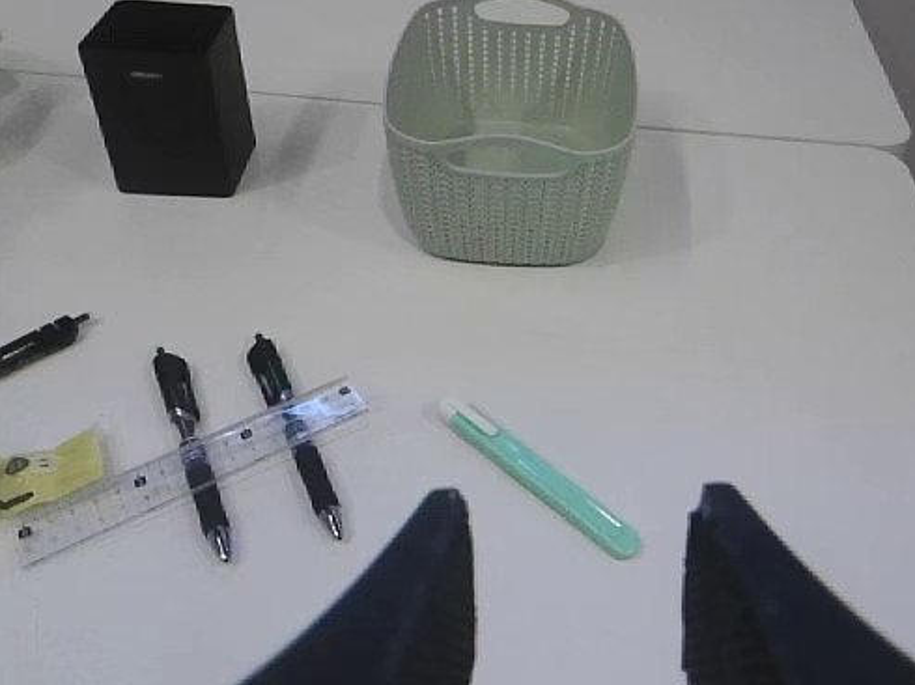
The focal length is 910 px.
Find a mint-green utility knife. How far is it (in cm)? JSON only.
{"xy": [540, 478], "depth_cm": 44.5}
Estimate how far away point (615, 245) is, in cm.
60.9
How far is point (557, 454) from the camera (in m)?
0.47
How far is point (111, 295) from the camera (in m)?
0.54
